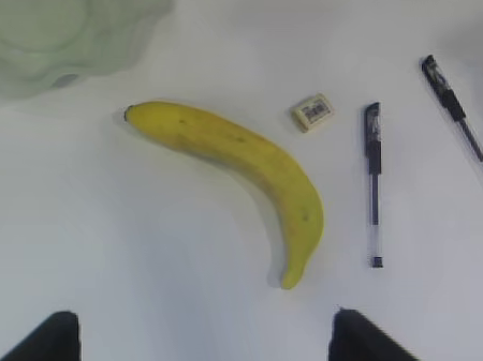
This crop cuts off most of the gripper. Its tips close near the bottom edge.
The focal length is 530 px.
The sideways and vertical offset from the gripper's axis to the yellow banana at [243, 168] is 1.3 inches right and 1.9 inches down.
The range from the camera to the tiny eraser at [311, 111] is 18.1 inches.
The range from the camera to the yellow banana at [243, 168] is 16.7 inches.
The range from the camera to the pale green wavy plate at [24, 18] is 18.0 inches.
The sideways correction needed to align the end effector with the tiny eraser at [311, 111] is 3.8 inches right.
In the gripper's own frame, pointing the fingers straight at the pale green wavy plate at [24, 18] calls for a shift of 6.0 inches left and 2.4 inches up.
